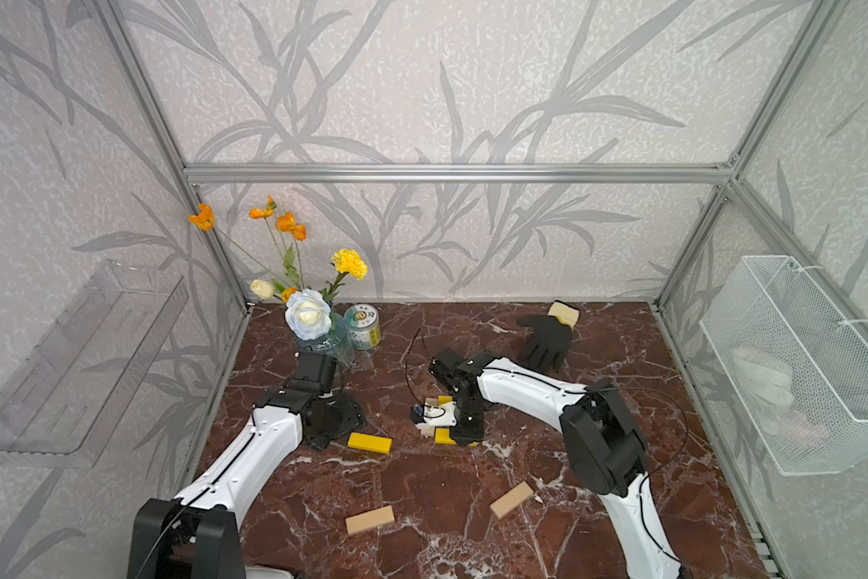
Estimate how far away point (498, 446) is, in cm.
95.8
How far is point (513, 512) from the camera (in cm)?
86.7
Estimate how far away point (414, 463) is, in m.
0.94
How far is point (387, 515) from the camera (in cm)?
85.5
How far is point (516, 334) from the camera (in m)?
1.16
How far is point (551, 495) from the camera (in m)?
0.89
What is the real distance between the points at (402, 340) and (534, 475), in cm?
46.7
